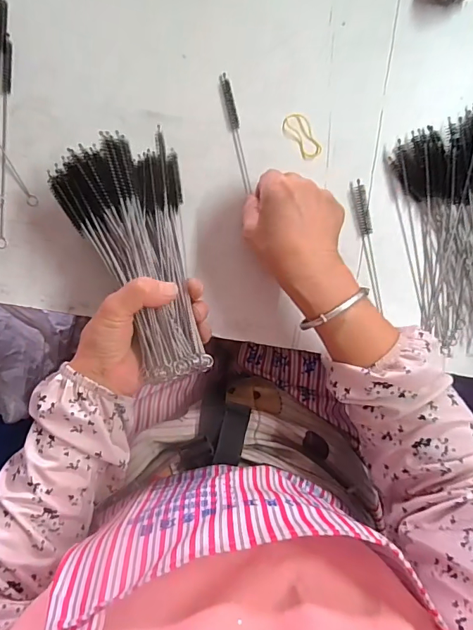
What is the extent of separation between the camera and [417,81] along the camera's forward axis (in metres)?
0.453

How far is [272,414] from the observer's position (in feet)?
1.496

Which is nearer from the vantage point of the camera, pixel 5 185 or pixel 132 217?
pixel 132 217

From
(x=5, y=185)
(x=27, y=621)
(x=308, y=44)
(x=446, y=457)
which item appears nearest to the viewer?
(x=27, y=621)

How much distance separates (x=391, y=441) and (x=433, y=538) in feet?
0.230

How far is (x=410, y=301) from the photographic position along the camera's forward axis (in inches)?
17.68

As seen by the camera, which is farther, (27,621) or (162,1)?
(162,1)

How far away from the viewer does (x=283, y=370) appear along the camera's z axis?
1.604ft

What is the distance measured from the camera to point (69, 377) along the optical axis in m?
0.324

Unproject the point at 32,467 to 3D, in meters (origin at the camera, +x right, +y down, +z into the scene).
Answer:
(-0.153, 0.115, 0.310)

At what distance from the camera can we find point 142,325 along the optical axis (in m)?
0.340

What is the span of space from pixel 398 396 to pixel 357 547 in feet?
0.380

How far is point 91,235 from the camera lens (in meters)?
0.350

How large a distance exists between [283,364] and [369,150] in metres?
0.234

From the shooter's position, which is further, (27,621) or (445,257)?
(445,257)

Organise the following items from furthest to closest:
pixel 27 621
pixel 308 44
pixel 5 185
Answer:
pixel 308 44 → pixel 5 185 → pixel 27 621

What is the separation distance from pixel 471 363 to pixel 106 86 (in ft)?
1.474

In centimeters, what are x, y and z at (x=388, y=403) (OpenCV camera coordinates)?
(11.1, 6.6, 33.3)

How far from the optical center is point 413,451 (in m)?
0.332

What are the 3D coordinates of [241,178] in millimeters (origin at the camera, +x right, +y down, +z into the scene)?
(3, -132, 425)

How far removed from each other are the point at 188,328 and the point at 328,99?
0.274 metres

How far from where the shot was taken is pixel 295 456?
0.434 meters

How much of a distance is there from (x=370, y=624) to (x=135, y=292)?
24.3cm
